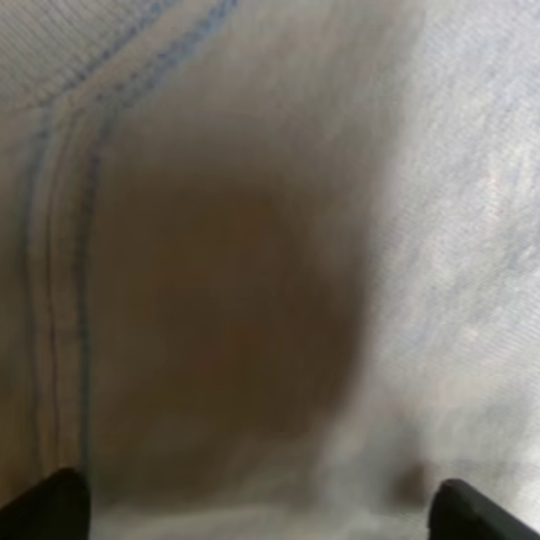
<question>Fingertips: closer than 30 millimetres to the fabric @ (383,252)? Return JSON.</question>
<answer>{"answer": false}</answer>
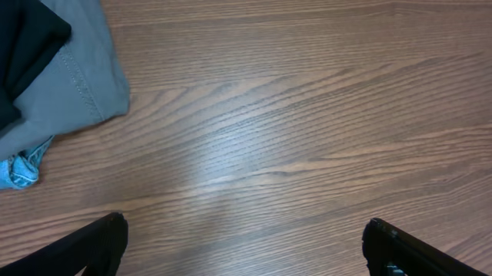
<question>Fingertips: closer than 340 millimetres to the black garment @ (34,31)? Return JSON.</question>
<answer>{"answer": true}</answer>
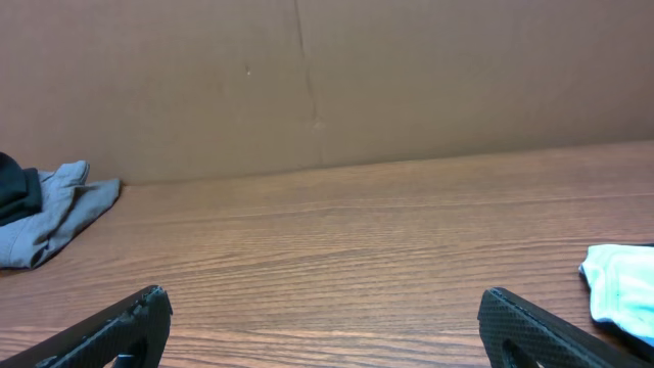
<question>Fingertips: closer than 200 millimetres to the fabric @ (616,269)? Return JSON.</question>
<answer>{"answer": false}</answer>
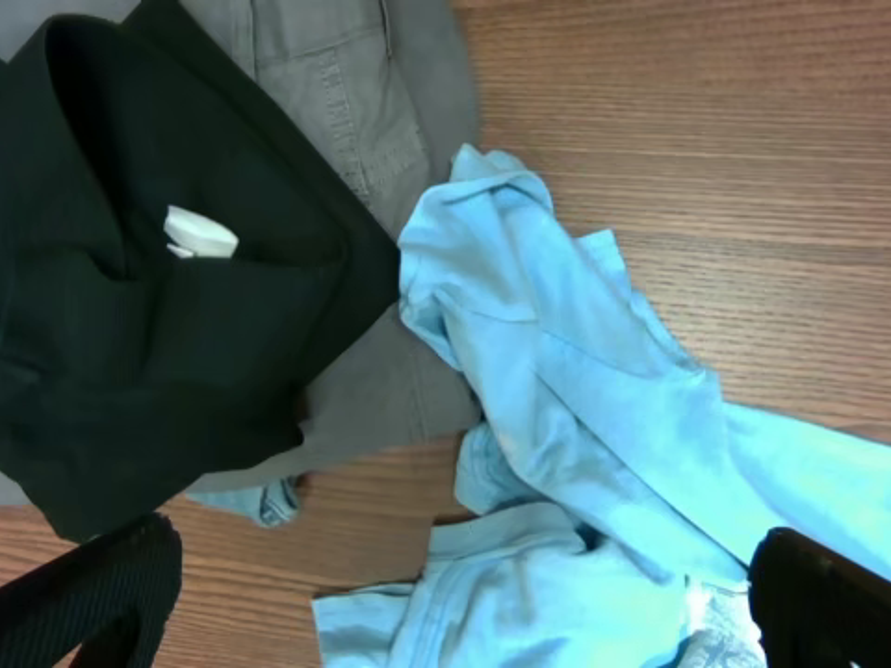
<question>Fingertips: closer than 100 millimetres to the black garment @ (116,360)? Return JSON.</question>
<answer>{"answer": false}</answer>
